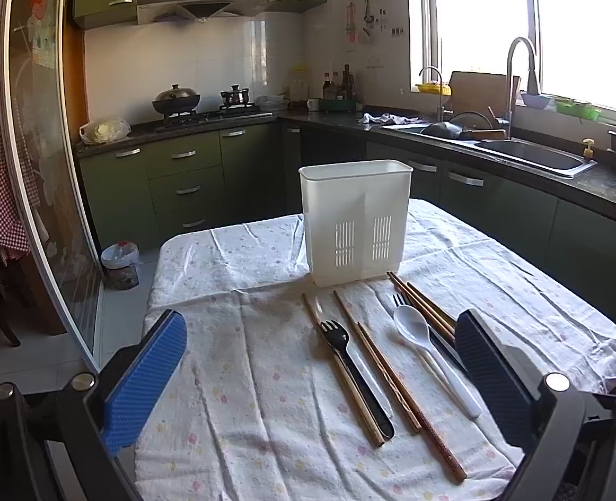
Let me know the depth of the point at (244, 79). 221.2 centimeters
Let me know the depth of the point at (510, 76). 94.3 centimeters
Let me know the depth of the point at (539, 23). 89.4 centimeters
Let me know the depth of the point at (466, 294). 41.4 centimeters
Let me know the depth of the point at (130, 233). 179.3 centimeters
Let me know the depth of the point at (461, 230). 58.6 centimeters
